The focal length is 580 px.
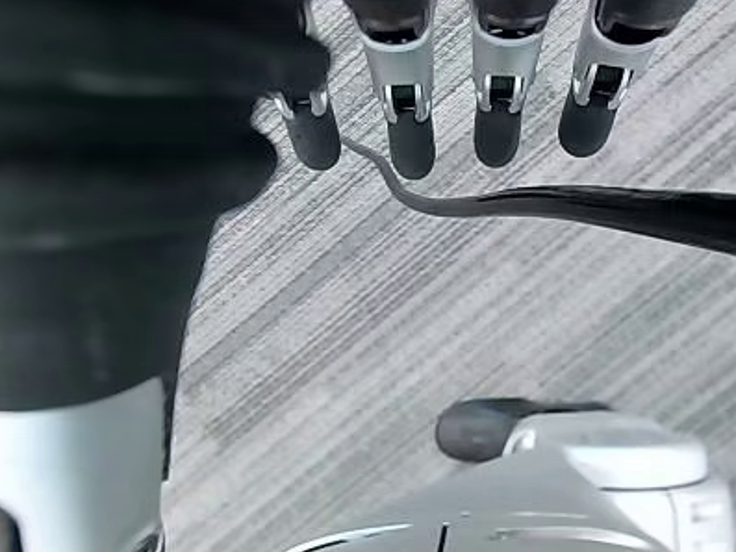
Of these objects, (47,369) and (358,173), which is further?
(358,173)

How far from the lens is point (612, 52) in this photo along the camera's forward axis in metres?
0.13

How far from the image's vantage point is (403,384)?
62.0 centimetres

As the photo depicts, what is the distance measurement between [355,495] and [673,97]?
52.3cm

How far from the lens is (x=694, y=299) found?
577 mm

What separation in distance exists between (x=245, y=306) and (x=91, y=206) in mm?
615

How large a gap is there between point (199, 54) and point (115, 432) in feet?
0.15

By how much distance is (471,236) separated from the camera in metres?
0.62

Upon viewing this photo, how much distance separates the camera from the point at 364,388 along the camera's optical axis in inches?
24.69

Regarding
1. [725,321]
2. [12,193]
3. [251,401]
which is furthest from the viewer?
[251,401]

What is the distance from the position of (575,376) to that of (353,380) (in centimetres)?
23.2

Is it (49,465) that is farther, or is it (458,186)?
(458,186)

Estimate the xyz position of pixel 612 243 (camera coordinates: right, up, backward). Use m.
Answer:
(0.252, 0.033, -0.595)

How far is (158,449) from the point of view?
8.2cm

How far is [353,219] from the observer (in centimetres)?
64.5

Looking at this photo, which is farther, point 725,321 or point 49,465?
point 725,321

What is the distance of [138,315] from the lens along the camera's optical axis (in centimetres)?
6.5

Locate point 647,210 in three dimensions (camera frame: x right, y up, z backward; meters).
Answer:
(0.049, 0.011, -0.100)

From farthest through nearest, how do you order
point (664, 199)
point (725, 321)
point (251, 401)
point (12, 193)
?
point (251, 401) → point (725, 321) → point (664, 199) → point (12, 193)

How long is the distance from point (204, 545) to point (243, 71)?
68.2cm

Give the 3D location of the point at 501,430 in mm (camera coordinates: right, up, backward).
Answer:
(133, -154, -573)

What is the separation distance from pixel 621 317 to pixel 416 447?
0.25m

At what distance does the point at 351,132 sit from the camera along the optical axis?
65.1 centimetres
